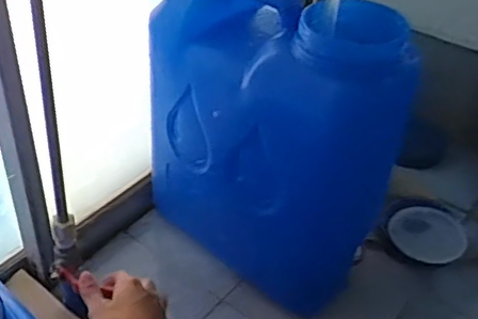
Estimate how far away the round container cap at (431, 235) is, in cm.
105.0
